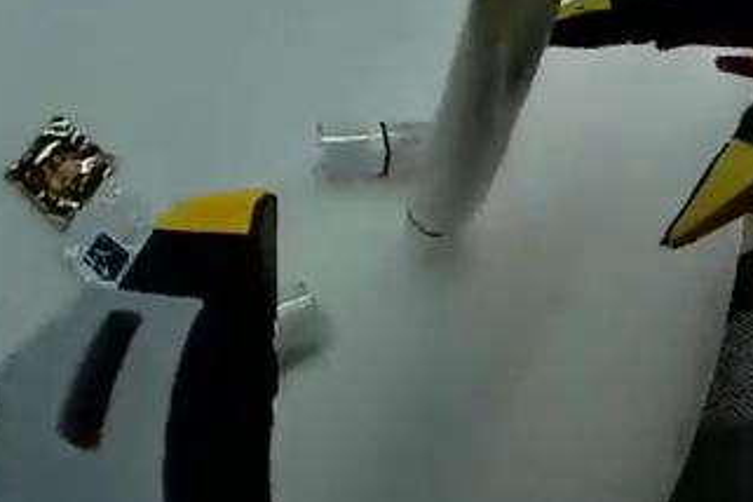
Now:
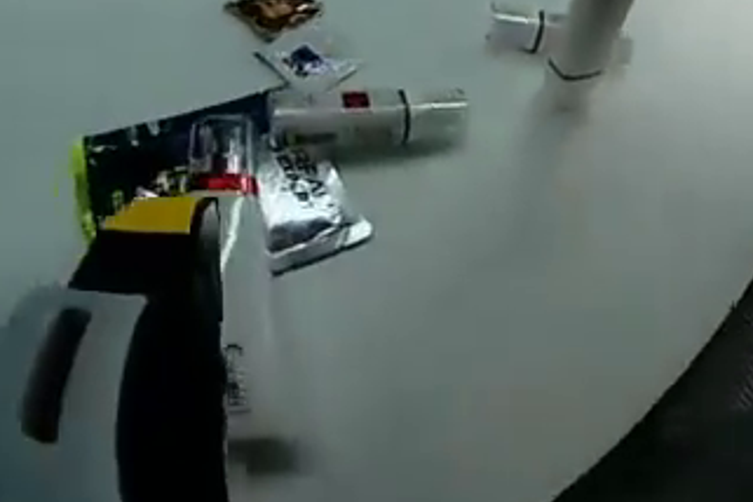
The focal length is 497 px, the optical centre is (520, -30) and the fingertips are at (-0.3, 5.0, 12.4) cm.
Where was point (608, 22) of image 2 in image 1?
[474, 173]
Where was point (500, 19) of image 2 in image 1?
[331, 143]
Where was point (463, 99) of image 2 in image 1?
[306, 291]
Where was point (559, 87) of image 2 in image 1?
[423, 245]
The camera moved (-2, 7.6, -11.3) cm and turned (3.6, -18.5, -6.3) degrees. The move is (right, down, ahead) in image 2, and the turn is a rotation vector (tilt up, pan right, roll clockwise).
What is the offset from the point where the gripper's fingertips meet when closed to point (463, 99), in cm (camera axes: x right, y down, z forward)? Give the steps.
In image 1: (306, 291)
Lens distortion: too large to triangulate
Depth ≈ 30.3 cm
Right of the camera ≈ -3.6 cm
Down from the camera ≈ 8.1 cm
From the fingertips = (right, down, depth) − fingertips = (-3.6, 8.1, 30.3) − (-0.3, 5.0, 12.4) = (-3.3, 3.1, 17.9) cm
Between the fingers? no
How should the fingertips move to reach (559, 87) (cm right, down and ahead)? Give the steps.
In image 1: (423, 245)
Lens distortion: too large to triangulate
Depth ≈ 34.4 cm
Right of the camera ≈ 2.8 cm
Down from the camera ≈ 8.3 cm
From the fingertips = (right, down, depth) − fingertips = (2.8, 8.3, 34.4) − (-0.3, 5.0, 12.4) = (3.1, 3.3, 22.0) cm
Between the fingers? no
